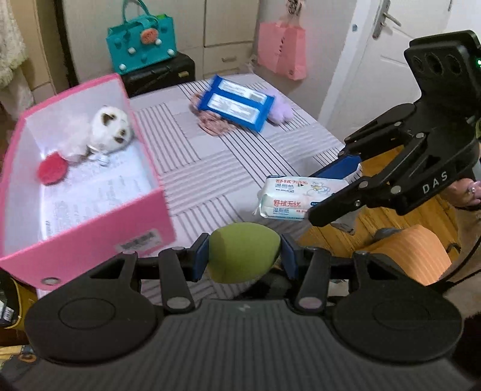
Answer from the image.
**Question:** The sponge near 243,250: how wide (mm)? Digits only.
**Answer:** 41

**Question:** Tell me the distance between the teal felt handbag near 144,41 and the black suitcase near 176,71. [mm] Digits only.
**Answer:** 214

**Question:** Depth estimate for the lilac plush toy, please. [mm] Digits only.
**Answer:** 419

